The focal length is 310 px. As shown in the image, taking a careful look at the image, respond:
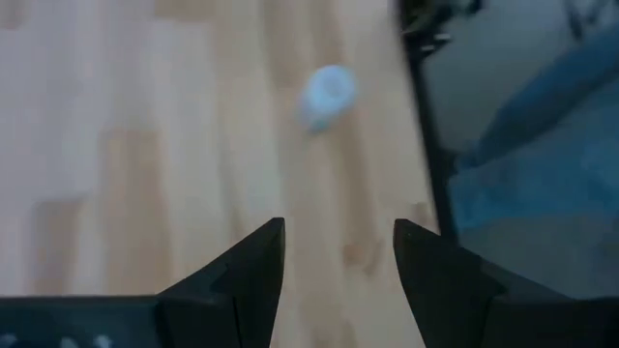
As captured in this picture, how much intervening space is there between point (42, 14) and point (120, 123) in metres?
0.10

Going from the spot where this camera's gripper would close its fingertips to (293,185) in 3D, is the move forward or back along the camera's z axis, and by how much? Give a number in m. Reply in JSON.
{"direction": "forward", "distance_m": 0.158}

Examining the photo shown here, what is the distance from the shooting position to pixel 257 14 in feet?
0.93

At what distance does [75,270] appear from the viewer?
0.22 meters

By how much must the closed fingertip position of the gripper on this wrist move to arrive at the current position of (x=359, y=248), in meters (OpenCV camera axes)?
(0.031, 0.044, 0.167)

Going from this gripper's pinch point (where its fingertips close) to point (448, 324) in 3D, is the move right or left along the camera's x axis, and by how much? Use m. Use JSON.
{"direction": "right", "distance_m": 0.021}

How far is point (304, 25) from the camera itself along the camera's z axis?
29.2 centimetres

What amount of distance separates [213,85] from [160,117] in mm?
50

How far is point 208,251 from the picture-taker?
0.24 metres

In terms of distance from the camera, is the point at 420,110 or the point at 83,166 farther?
the point at 420,110

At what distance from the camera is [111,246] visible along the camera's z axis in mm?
227

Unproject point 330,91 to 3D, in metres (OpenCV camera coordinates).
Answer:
(0.013, -0.062, 0.225)

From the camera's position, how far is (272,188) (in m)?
0.26

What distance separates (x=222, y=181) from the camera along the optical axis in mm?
253

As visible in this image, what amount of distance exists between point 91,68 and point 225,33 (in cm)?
10.9

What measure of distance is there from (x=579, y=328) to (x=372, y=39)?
31.3cm

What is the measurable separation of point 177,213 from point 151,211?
0.061 ft

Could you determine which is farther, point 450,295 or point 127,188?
point 127,188

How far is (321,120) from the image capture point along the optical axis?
25.8 centimetres

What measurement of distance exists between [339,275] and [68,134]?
23.8 cm

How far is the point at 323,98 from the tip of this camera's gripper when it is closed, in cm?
14.0

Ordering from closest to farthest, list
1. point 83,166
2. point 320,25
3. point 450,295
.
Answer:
point 450,295
point 83,166
point 320,25

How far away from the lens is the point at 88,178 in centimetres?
22.9

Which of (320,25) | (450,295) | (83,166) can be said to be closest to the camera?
(450,295)

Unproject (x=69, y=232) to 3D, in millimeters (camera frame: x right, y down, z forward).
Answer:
(-173, 39, 221)

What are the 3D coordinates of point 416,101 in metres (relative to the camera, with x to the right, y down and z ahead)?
(0.104, -0.076, 0.312)

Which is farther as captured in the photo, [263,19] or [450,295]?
[263,19]
